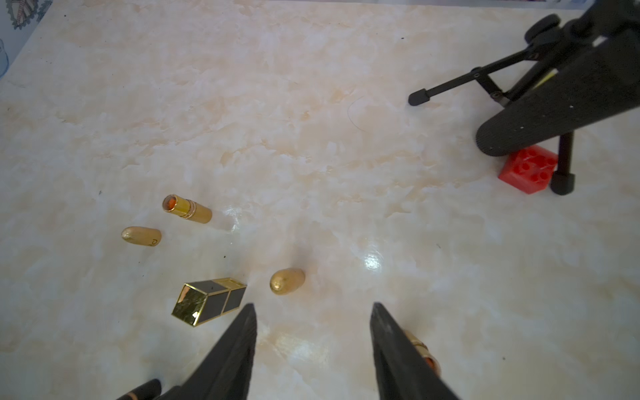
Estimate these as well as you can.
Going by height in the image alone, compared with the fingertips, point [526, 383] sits lower.
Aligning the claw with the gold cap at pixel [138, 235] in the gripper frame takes 19 cm to the left and 6 cm down.
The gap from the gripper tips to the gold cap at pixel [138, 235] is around 24 cm.
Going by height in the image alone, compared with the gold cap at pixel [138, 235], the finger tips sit lower.
